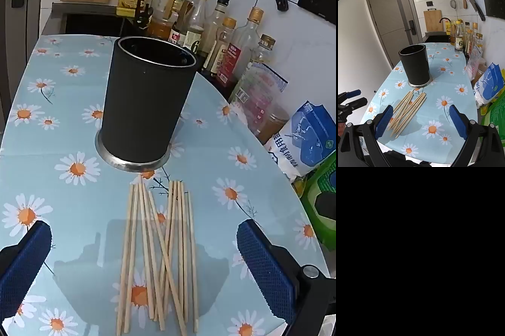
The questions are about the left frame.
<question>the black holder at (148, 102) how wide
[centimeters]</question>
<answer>approx. 9.9 cm</answer>
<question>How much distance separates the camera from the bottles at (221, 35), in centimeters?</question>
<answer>approx. 53.1 cm</answer>
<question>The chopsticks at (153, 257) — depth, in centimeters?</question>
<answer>approx. 24.5 cm</answer>
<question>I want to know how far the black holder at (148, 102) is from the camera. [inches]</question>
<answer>approx. 10.2 in</answer>
